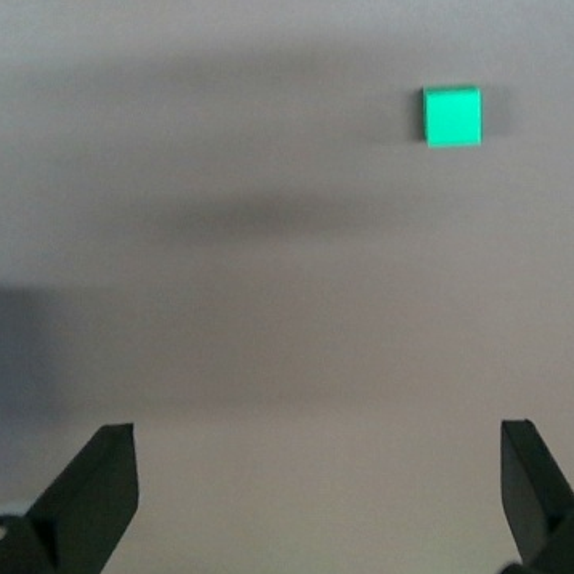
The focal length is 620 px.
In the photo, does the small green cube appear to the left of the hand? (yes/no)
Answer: No
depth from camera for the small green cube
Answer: Roughly 16.0 inches.
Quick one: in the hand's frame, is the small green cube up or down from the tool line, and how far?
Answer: Approximately 3.5 inches up.
